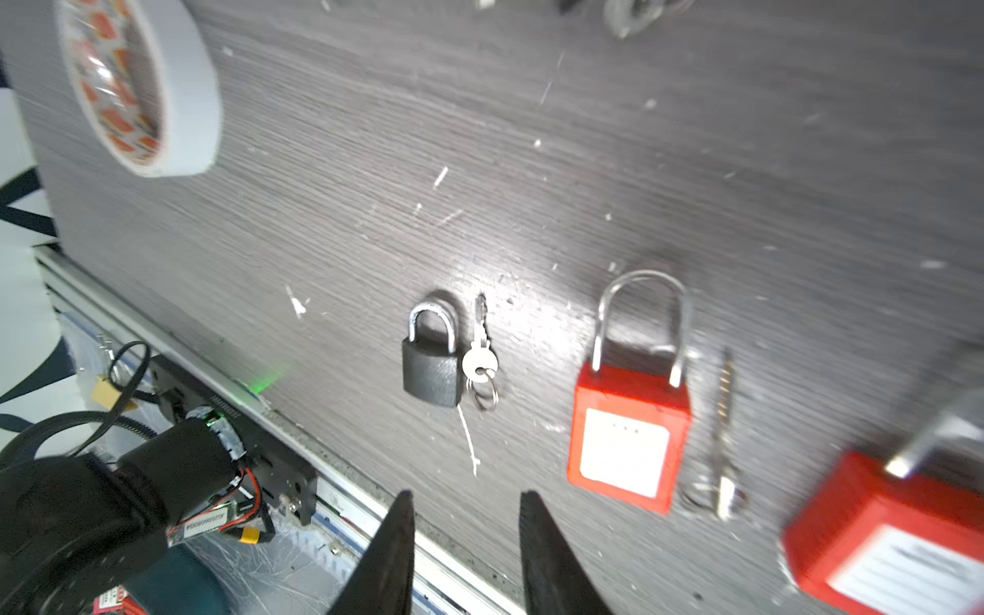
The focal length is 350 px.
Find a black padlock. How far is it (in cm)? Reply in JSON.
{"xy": [432, 362], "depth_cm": 16.8}
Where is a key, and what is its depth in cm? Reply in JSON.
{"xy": [479, 364], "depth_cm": 16.6}
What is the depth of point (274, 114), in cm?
17.4
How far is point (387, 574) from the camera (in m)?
0.065
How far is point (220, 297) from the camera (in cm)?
25.2
